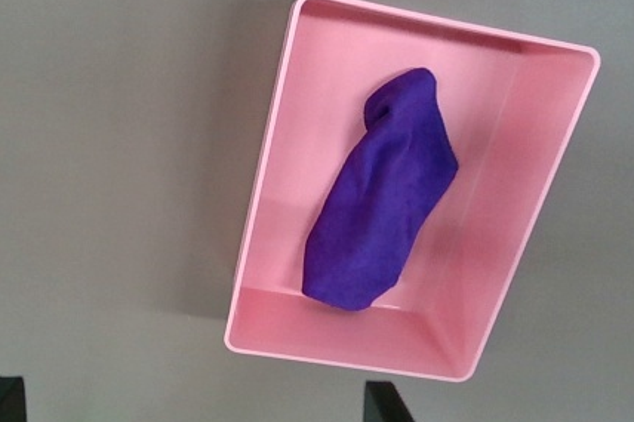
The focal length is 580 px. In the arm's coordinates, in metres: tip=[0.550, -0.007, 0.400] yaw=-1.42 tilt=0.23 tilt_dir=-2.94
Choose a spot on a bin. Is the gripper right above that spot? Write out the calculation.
Bin: at (273, 199)
Going straight down, the gripper lands at: (216, 104)
Error right in the picture ≈ 0.054 m
Error up in the picture ≈ -0.098 m
Picture right, in the arm's axes = (cos(yaw), sin(yaw)) = (cos(-1.42), sin(-1.42)) = (0.150, -0.989)
Picture up, in the arm's axes = (-sin(yaw), cos(yaw)) = (0.989, 0.150)
Move = error right · picture right + error up · picture up = 0.054 · (0.150, -0.989) + (-0.098) · (0.989, 0.150) = (-0.089, -0.068) m
New position = tip + move = (0.550, -0.007) + (-0.089, -0.068) = (0.461, -0.075) m
Distance to move = √((-0.089)² + (-0.068)²) = 0.112 m
Lined up (within 0.02 m)? 0.112 ≥ 0.02, so no
